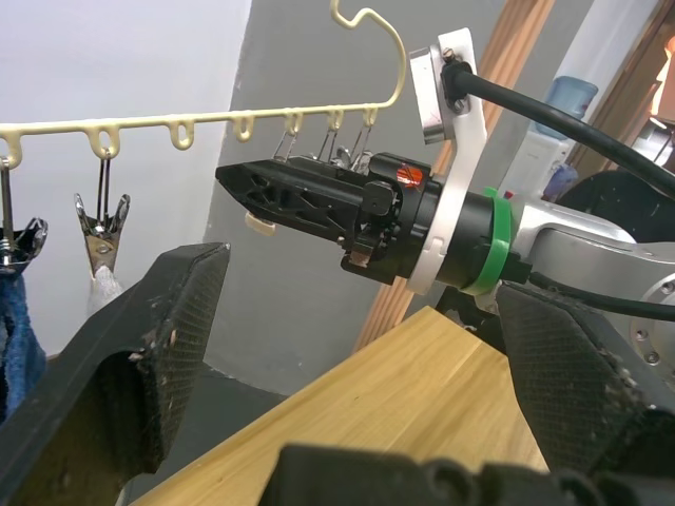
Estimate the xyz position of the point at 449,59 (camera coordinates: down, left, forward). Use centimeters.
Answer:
(-7.0, -4.2, 15.4)

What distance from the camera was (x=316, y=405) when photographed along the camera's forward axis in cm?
35.0

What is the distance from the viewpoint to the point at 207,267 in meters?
0.084

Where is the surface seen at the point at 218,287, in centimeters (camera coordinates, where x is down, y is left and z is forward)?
(0.8, 2.7, 9.6)

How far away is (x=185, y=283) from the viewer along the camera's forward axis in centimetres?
7.4

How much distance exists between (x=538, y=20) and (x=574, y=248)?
285 mm

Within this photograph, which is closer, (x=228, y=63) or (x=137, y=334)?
(x=137, y=334)

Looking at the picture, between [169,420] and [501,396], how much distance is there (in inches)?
19.47

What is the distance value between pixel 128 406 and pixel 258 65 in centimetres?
87.2

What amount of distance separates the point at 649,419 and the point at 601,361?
0.033 ft

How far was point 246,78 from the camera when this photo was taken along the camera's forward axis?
33.40 inches

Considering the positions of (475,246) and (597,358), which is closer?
(597,358)

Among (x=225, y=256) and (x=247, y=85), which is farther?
(x=247, y=85)

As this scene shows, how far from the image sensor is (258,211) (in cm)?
18.8

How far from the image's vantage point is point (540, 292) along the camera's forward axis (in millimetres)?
93

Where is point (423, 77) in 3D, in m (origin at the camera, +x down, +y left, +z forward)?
(-0.066, -0.034, 0.160)

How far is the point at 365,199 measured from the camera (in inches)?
6.85

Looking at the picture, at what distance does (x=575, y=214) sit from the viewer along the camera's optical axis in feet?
0.664

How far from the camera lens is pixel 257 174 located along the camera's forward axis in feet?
0.590

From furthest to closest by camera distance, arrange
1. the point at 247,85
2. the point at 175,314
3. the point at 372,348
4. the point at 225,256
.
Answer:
the point at 247,85
the point at 372,348
the point at 225,256
the point at 175,314

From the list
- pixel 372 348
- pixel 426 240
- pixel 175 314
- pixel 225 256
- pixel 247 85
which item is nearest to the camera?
pixel 175 314

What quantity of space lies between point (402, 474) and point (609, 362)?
4.2 cm
